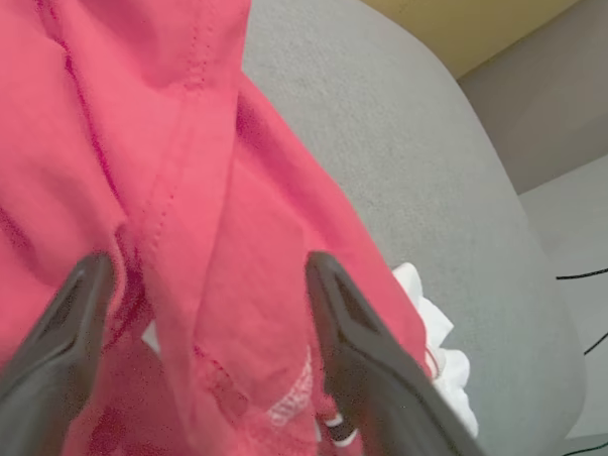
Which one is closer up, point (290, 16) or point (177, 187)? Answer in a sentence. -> Comparing point (290, 16) and point (177, 187), the smaller distance from the camera belongs to point (177, 187).
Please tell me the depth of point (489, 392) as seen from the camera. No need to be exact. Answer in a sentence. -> Seen from the camera, point (489, 392) lies at a depth of 15 inches.
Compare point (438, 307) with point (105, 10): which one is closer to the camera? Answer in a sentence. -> Of point (105, 10) and point (438, 307), the one nearer the lens is point (105, 10).
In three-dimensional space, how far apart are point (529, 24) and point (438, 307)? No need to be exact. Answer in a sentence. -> The straight-line distance between point (529, 24) and point (438, 307) is 28 inches.
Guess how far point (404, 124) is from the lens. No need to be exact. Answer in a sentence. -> The camera is separated from point (404, 124) by 17 inches.
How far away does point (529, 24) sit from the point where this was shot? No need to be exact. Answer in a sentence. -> From the lens, point (529, 24) is about 35 inches away.
